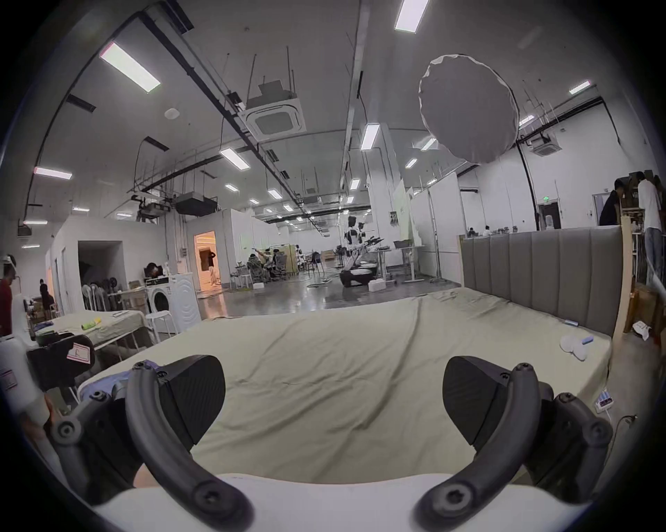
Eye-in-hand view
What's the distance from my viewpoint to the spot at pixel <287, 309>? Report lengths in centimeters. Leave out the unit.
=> 328.4
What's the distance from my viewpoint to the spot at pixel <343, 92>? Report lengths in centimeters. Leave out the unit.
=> 415.5
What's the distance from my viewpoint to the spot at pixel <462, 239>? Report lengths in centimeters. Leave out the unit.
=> 120.9
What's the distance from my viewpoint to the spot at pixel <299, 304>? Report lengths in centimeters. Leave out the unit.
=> 349.5
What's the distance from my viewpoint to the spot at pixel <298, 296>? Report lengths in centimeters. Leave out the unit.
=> 421.6
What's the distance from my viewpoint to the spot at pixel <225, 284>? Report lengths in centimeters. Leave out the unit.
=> 703.7
